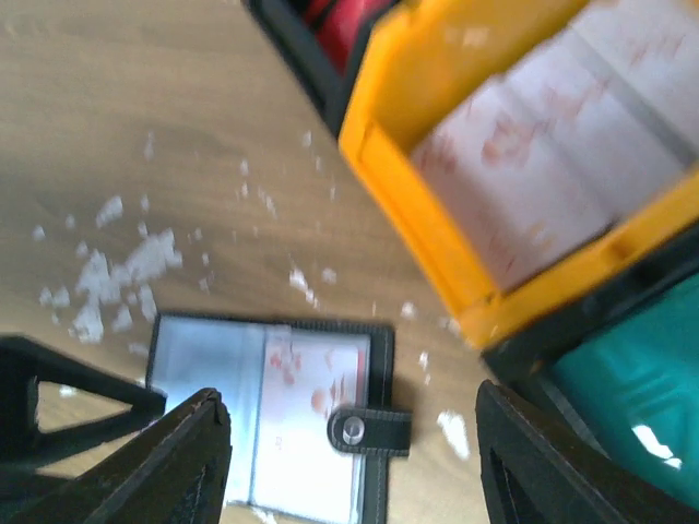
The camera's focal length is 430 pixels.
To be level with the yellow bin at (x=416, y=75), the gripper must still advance 13.0 cm.
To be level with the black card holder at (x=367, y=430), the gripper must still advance 7.5 cm.
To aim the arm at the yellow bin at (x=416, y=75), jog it 2.8 cm to the right and 6.3 cm up.
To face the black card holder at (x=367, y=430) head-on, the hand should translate 0.7 cm to the right and 8.8 cm down.
